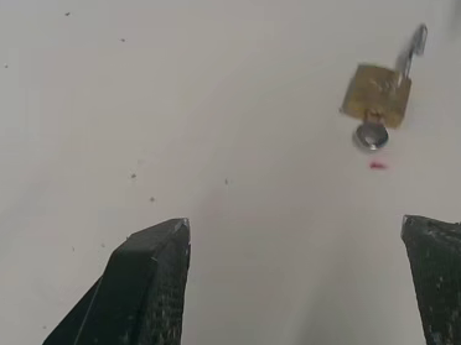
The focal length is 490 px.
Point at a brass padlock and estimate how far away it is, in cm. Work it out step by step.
Location: (378, 90)
Edges: (355, 73), (409, 91)
Size in the image = √((409 - 355)² + (91 - 73)²) = 57 px
Actual size ≈ 2.4 cm
Distance from the camera = focal length · actual size / size in the image = 490 · 2.4 / 57 = 20.6 cm
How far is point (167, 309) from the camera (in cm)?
8.0
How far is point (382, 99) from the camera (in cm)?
20.3
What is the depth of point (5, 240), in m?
0.16
